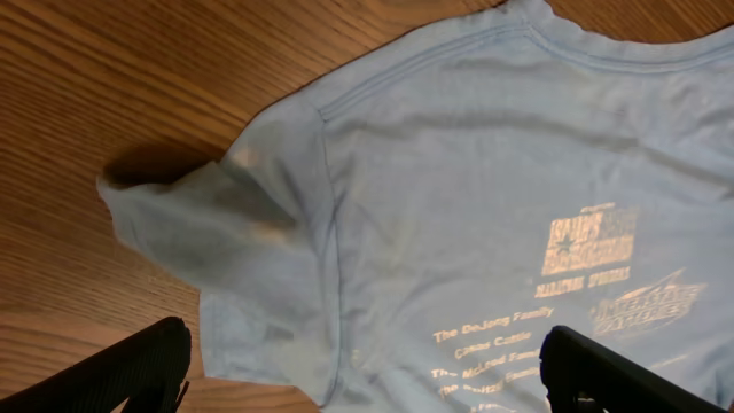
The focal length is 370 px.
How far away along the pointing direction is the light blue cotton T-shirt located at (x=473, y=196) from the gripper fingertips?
17.8 cm
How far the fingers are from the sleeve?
16.4 cm
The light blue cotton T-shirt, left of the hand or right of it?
Right
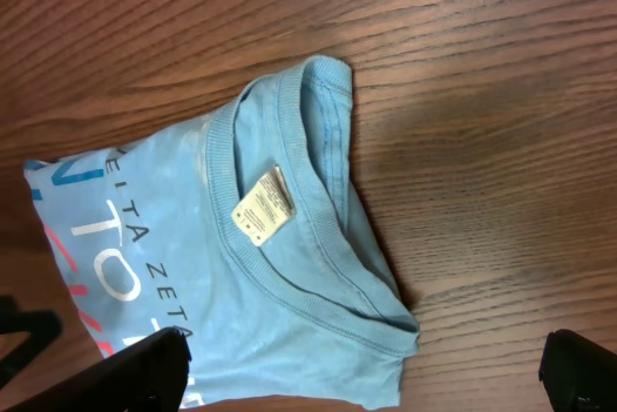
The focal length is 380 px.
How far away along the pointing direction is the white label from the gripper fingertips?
12.6 cm
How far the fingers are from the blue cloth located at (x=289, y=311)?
16.0 cm
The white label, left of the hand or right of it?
Left
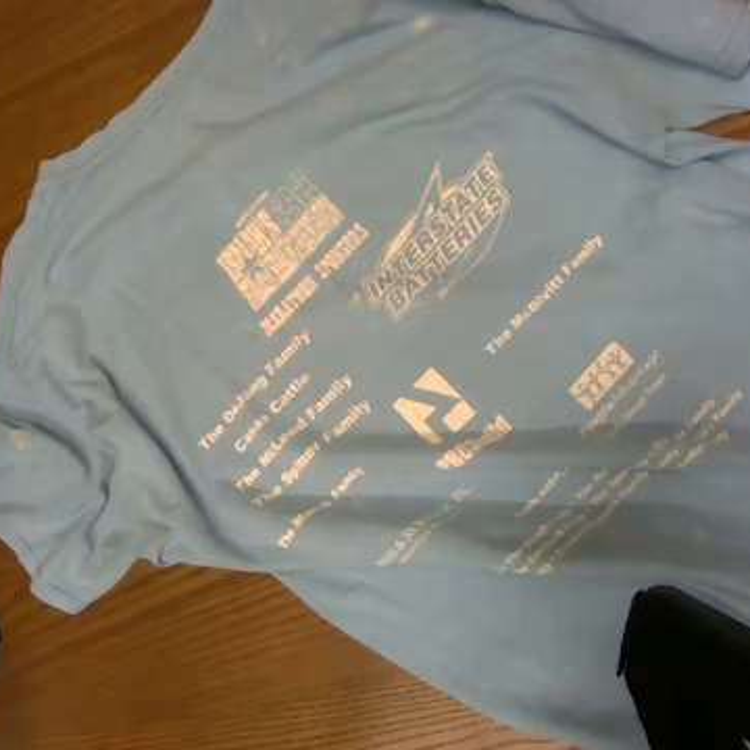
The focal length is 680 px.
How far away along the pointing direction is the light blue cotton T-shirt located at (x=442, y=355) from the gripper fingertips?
32.9 cm
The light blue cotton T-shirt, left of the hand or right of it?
Right
